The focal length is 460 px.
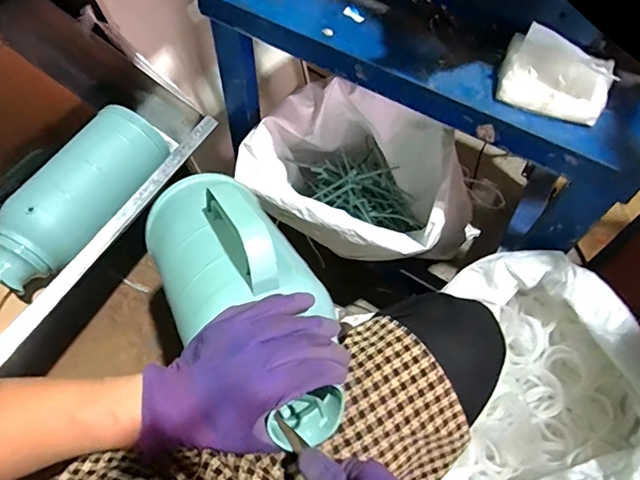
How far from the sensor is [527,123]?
550 mm

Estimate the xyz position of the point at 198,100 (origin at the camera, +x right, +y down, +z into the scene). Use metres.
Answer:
(-0.286, -0.327, 1.071)

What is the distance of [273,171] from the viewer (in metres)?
0.88

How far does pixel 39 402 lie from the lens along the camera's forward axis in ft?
1.13

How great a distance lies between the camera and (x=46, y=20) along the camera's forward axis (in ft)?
2.66

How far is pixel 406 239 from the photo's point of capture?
0.76 metres

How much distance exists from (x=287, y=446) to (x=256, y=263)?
0.15m

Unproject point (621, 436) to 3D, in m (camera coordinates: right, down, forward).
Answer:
(0.395, 0.258, 0.598)

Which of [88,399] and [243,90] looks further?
[243,90]

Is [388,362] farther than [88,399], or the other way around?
[388,362]

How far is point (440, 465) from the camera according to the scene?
47.3cm

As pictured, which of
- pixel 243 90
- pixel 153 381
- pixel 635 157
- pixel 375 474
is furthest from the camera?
pixel 243 90

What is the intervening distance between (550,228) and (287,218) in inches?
16.96

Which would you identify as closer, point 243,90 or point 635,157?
point 635,157

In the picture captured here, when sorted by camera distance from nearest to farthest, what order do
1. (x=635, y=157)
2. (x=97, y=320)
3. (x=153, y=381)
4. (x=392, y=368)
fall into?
(x=153, y=381) < (x=392, y=368) < (x=635, y=157) < (x=97, y=320)

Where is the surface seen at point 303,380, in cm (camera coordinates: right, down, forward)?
(-1.3, 10.8, 35.2)

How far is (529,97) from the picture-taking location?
0.55 meters

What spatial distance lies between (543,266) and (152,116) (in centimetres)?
86.0

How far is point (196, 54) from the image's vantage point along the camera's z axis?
39.81 inches

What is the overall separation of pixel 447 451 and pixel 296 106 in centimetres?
63.0

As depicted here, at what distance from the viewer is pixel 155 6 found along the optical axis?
0.86m

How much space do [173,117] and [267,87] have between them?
37.7 cm

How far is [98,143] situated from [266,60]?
1.967 feet
